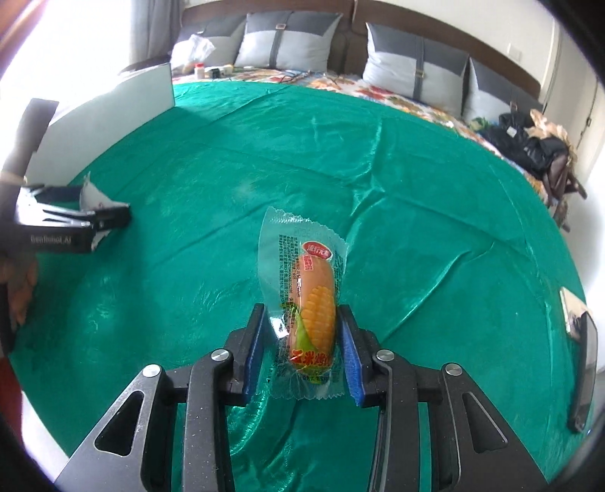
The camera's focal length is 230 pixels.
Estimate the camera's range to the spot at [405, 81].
32.6 inches
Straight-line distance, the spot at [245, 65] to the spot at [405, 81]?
34.3 inches
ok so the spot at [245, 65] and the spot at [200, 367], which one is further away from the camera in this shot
the spot at [245, 65]
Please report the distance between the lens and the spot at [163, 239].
6.2 inches
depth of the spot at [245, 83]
18.7 inches
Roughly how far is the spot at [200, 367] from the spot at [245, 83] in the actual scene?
24.9 inches
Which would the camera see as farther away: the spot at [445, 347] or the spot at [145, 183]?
the spot at [145, 183]
